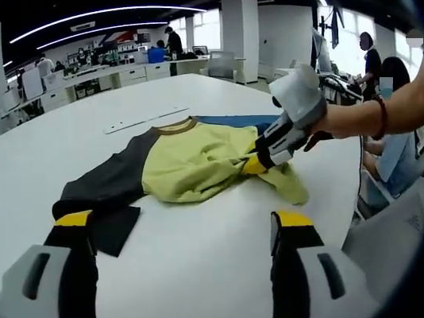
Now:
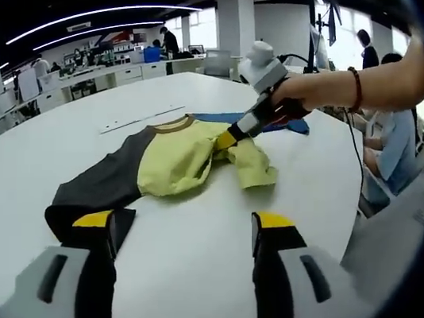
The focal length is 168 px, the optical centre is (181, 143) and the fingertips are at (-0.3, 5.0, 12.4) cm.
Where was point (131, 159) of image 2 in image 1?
[136, 159]
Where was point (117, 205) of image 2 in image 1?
[122, 203]
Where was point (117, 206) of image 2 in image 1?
[122, 203]
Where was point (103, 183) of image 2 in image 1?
[109, 182]
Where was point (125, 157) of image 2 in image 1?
[131, 158]
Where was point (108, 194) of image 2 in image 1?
[114, 192]
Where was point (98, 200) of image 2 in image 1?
[105, 198]
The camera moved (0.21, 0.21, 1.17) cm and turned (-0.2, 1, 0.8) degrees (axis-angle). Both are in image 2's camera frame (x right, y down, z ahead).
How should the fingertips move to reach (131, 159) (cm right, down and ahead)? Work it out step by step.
In image 1: (136, 159)
Lens distortion: small
Without the rotation = (136, 159) rotated by (0.2, -1, -0.8) degrees = (133, 159)
Disparity in x = 133 - 131 = 2 px, too small to triangulate
Depth ~ 32.4 cm
Right of the camera ~ -9.9 cm
Down from the camera ~ 3.3 cm
From the fingertips = (right, down, depth) - fingertips = (-9.9, 3.3, 32.4) - (-0.3, 5.0, 12.4) = (-9.6, -1.7, 20.0) cm
Between the fingers? no
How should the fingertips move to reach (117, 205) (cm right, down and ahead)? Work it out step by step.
In image 1: (122, 203)
Lens distortion: too large to triangulate
Depth ~ 22.8 cm
Right of the camera ~ -9.7 cm
Down from the camera ~ 9.4 cm
From the fingertips = (right, down, depth) - fingertips = (-9.7, 9.4, 22.8) - (-0.3, 5.0, 12.4) = (-9.4, 4.4, 10.4) cm
Between the fingers? no
